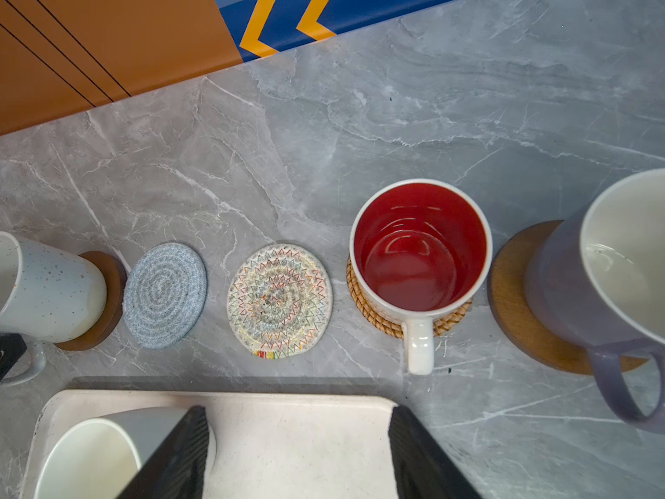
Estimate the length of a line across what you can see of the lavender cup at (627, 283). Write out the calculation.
True span ≈ 12.2 cm
Edges: (627, 177), (627, 423)
Span in pixels = 423 - 177 = 246 px
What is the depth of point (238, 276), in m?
0.301
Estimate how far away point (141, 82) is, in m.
0.459
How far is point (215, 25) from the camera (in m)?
0.386
